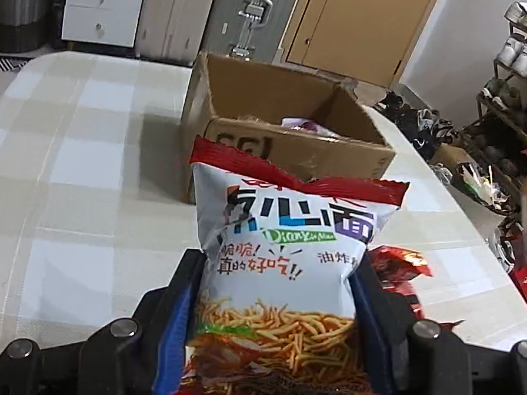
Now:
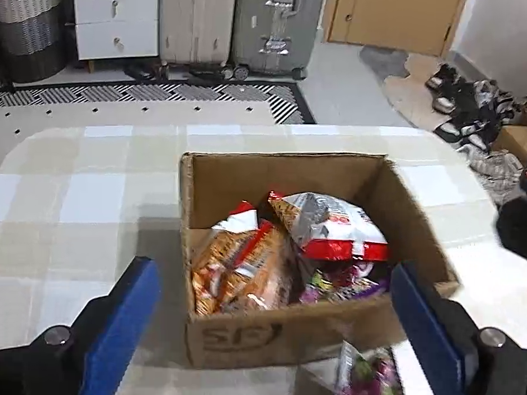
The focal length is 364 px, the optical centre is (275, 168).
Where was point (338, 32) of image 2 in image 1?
[296, 53]
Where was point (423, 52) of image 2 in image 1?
[372, 82]
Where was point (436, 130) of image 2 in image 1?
hidden
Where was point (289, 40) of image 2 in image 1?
[253, 50]
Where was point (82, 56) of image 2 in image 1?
[64, 36]
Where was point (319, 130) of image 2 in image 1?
hidden
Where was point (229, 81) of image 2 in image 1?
hidden
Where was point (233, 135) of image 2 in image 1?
hidden
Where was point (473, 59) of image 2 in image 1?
[419, 92]
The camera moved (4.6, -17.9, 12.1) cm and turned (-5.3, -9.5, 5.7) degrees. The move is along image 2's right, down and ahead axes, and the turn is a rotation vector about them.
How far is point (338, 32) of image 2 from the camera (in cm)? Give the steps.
In image 1: (296, 53)
Lens distortion: too large to triangulate
Depth by eye ≈ 227.7 cm
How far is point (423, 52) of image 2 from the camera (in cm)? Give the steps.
In image 1: (372, 82)
Lens distortion: too large to triangulate
Depth by eye ≈ 250.7 cm
